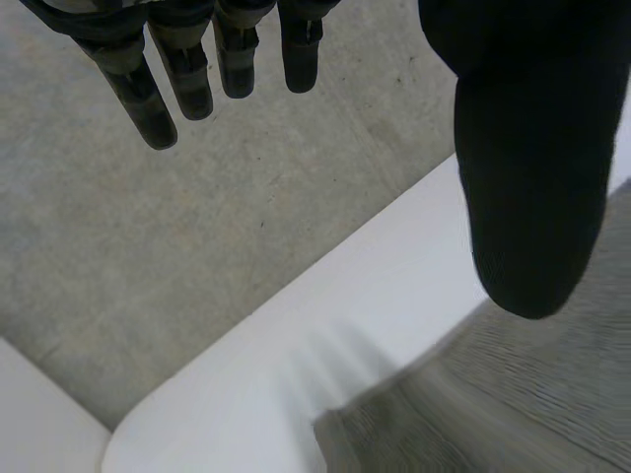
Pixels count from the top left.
How much distance separates the camera from pixel (294, 392)? -> Roughly 37.0cm.
Quick one: pixel (42, 401) nearer the lens than pixel (313, 429)? (yes/no) -> No.
From where this photo was taken, how far away is pixel (452, 312)? -> I'd estimate 33.3cm.
